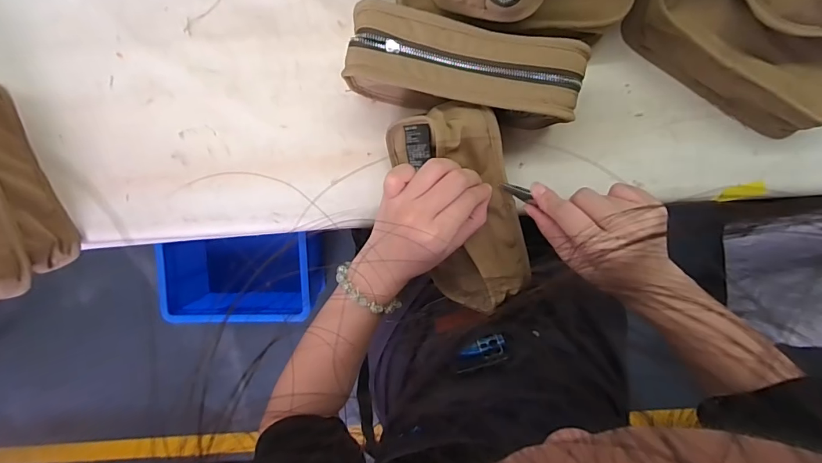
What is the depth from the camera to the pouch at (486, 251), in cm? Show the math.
Edges: (430, 109), (495, 307)
True span across the view ≈ 18.7 cm
Span in pixels = √((495 − 430)² + (307 − 109)²) = 208 px
Focal length ≈ 410 px
Depth = focal length × true span ÷ span in pixels = 410 × 18.7 ÷ 208 = 36.9 cm
